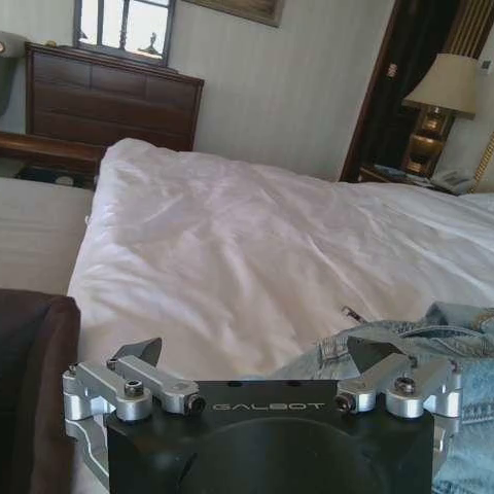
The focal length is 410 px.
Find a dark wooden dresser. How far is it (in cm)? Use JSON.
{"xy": [92, 98], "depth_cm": 276.8}
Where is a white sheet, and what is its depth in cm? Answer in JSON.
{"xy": [236, 261], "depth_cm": 72.6}
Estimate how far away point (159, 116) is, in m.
2.911
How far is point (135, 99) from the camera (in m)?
2.832
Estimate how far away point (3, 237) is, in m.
1.013
